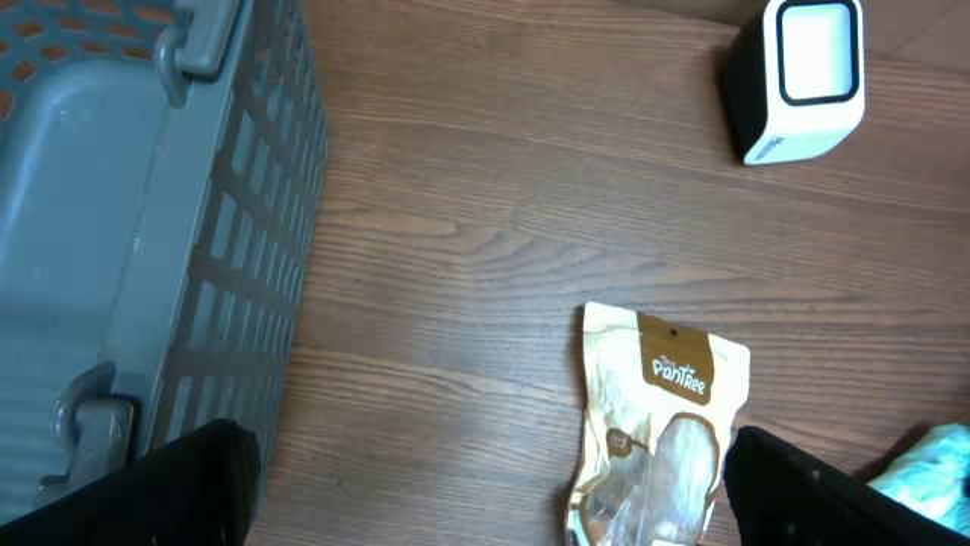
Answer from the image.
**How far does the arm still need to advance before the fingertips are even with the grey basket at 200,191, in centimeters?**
8.1

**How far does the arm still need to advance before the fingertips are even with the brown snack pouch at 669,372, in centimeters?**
23.1

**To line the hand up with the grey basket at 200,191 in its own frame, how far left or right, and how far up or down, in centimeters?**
left by 9.1, up by 2.7

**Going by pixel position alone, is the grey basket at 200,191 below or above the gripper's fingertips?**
above

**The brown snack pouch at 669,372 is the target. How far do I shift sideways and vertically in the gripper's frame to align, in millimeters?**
right by 137, down by 158

